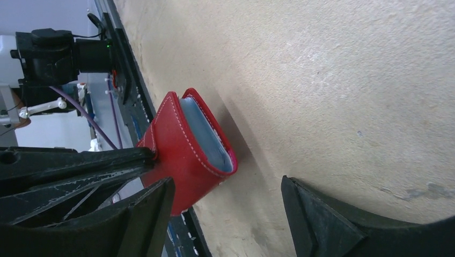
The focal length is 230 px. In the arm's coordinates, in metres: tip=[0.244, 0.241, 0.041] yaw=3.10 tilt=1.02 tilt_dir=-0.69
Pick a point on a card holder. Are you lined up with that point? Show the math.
Card holder: pixel (184, 136)
Spot straight below the gripper: (266, 160)
Offset right in the image ≈ -0.025 m
Offset up in the image ≈ 0.021 m
Image right, in the arm's axes = (cos(yaw), sin(yaw)) = (cos(3.10), sin(3.10)) = (-0.999, 0.042)
Image up, in the arm's axes = (-sin(yaw), cos(yaw)) = (-0.042, -0.999)
Move = offset right * image right + offset up * image up = -0.025 * (-0.999, 0.042) + 0.021 * (-0.042, -0.999) = (0.024, -0.022) m
New position = tip + move = (0.244, 0.241) + (0.024, -0.022) = (0.268, 0.219) m
Length of the move = sqrt(0.024^2 + (-0.022)^2) = 0.033 m
Lined up (within 0.02 m)? 0.033 >= 0.02, so no
